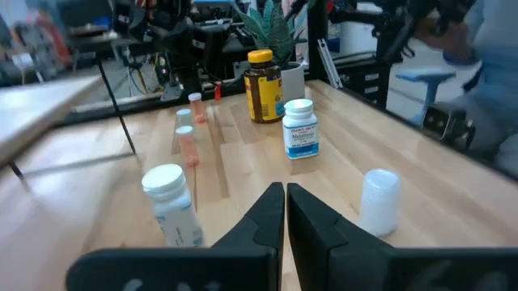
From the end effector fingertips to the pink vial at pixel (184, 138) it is 343 millimeters.
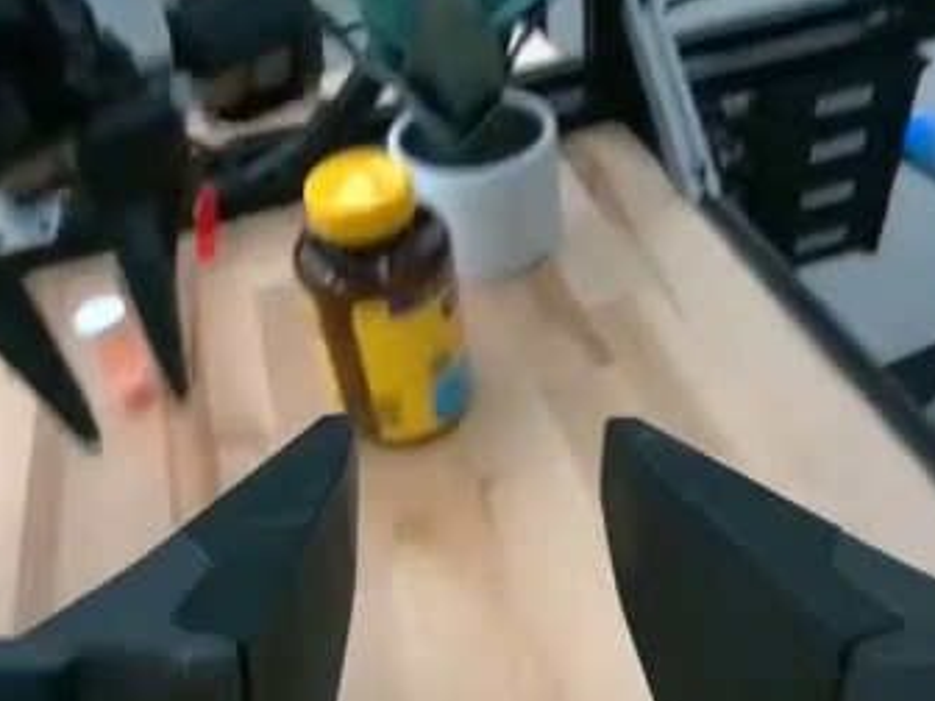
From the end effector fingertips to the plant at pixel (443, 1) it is 369 millimeters.
